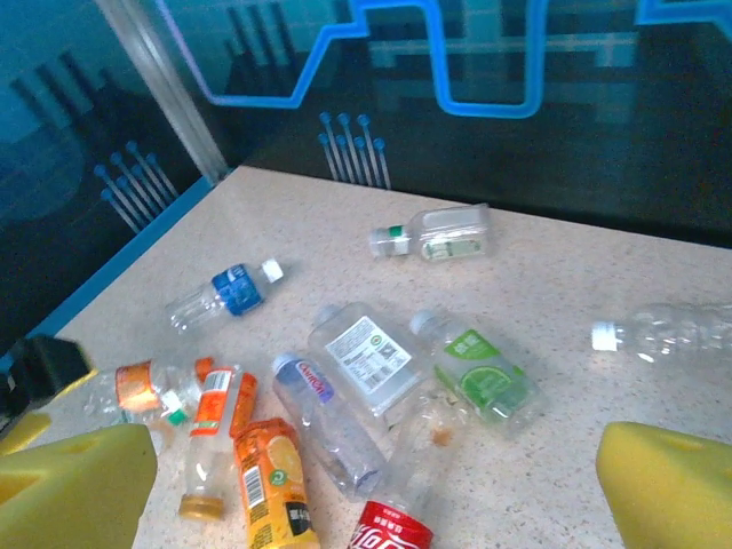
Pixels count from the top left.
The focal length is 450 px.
* **larger camera distance the spot at (507, 438) or the spot at (167, 198):** spot at (167, 198)
* **the spot at (589, 239) range from camera (inches):** 22.7
* **the spot at (272, 232) depth value (inches):** 29.5
* **the spot at (677, 342) range from camera (inches):** 16.2
